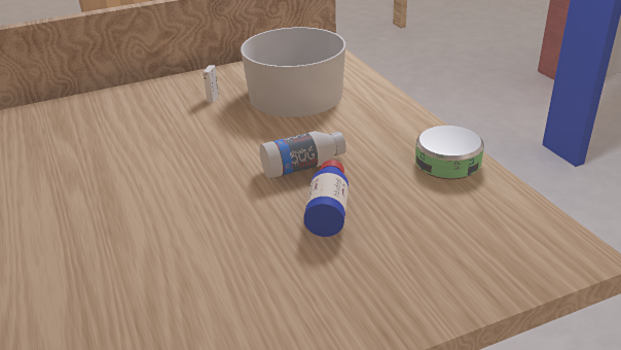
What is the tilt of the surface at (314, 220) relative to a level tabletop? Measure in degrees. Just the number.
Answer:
90
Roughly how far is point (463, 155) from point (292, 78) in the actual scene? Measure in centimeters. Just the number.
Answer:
27.9
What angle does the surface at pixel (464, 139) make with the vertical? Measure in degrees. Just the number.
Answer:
90
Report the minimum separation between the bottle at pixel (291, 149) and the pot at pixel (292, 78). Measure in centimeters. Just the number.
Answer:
11.3
